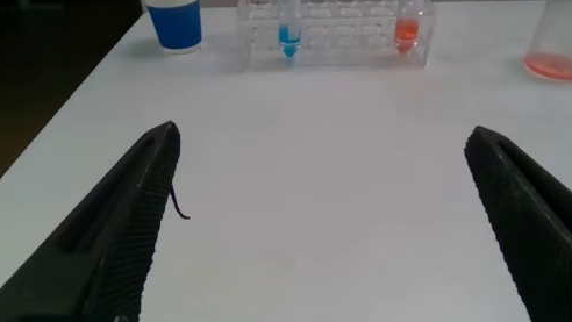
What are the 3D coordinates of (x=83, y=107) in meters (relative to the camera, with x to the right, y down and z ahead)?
(-0.233, -0.062, 0.429)

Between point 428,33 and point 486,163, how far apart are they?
0.40m

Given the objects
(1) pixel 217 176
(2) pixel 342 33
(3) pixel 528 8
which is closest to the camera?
(1) pixel 217 176

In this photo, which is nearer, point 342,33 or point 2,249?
point 2,249

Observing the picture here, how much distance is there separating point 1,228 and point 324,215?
0.840 ft

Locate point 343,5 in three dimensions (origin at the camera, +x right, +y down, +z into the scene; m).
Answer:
(0.073, -0.198, 0.470)

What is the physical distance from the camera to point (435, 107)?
1.342ft

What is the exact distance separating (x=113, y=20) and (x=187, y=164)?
284.8 cm

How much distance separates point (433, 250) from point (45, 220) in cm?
30.2

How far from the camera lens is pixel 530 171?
0.09m

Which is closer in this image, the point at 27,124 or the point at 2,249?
the point at 2,249

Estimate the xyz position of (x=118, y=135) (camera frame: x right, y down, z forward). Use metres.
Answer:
(-0.173, -0.026, 0.386)

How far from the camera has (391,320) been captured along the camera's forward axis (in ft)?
0.76

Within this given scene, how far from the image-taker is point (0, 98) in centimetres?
196.5

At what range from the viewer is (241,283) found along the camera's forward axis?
0.26 metres

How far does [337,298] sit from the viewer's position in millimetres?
245

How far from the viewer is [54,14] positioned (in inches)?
112.85

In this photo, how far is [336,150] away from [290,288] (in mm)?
149

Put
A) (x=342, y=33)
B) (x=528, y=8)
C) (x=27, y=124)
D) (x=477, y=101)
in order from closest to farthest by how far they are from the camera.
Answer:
(x=477, y=101) < (x=342, y=33) < (x=528, y=8) < (x=27, y=124)

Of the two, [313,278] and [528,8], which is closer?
[313,278]

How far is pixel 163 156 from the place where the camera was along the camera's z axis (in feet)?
0.34

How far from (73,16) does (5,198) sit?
120.27 inches

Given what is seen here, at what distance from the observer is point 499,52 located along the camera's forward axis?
503 mm
